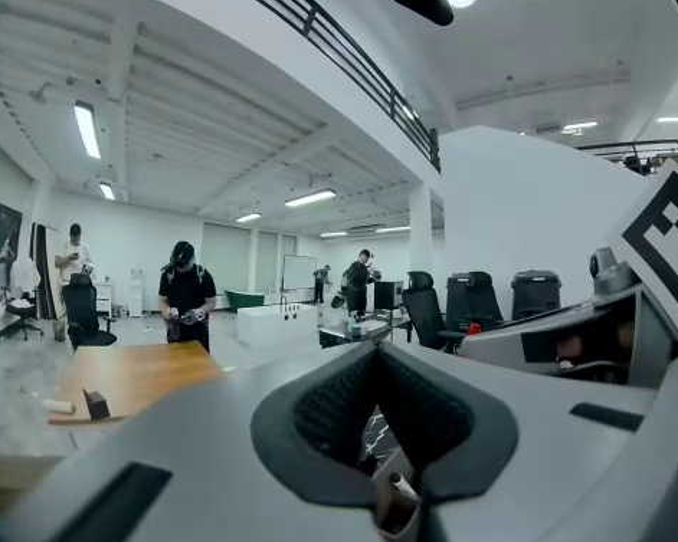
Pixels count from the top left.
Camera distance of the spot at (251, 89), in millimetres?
1502 millimetres
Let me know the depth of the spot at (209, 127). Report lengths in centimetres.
213.2 centimetres
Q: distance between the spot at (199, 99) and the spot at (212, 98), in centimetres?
16.8 centimetres
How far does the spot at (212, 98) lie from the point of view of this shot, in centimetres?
161.7 centimetres
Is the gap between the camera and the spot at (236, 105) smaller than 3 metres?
yes
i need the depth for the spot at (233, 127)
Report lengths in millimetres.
2127 millimetres
